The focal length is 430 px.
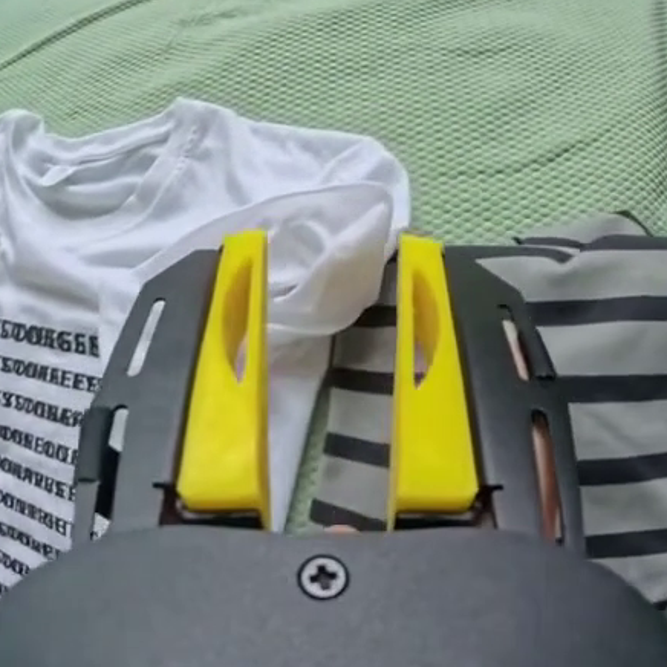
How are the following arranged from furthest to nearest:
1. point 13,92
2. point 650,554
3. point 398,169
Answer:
point 13,92
point 398,169
point 650,554

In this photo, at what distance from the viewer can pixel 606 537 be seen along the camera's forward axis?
0.165 metres

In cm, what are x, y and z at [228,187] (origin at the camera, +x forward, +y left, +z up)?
(28.6, 7.6, 10.2)

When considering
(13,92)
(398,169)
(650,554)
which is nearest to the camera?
(650,554)

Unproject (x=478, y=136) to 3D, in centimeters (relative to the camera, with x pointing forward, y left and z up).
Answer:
(28.2, -10.8, 14.2)

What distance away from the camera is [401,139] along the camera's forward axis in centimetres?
28.8

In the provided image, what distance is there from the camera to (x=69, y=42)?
0.369m

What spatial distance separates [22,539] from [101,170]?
310 millimetres

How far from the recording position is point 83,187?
30.4cm

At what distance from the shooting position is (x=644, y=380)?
0.170 metres

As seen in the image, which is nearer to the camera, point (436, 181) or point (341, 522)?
point (341, 522)

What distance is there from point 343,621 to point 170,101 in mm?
383

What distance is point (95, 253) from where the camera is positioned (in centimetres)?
29.5

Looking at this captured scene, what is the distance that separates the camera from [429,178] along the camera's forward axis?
279mm

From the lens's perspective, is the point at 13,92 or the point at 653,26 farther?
the point at 13,92

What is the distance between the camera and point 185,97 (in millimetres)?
317

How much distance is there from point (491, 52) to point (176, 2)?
35.1cm

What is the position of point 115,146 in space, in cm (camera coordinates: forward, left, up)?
(30.8, 18.5, 15.0)

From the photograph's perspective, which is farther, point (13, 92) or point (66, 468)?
point (13, 92)

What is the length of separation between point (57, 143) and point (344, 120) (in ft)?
0.855

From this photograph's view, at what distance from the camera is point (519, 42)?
30.1 cm

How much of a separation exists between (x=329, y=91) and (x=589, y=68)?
237mm

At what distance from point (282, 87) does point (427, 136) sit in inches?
5.09
